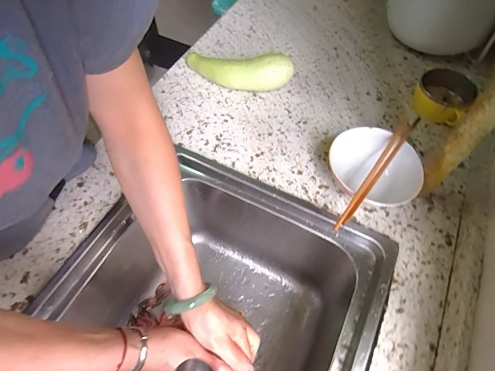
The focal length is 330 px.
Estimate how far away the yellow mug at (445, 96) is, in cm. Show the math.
Opposite edges: (412, 94), (477, 94)
Physical size ≈ 11.8 cm
Size in the image = 477 - 412 = 65 px
Distance from the camera = focal length × physical size / size in the image = 330 × 11.8 / 65 = 59.9 cm
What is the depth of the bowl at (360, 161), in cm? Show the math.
Opposite edges: (330, 166), (423, 167)
Physical size ≈ 14.3 cm
Size in the image = √((423 - 330)² + (167 - 166)²) = 93 px
Distance from the camera = focal length × physical size / size in the image = 330 × 14.3 / 93 = 50.7 cm
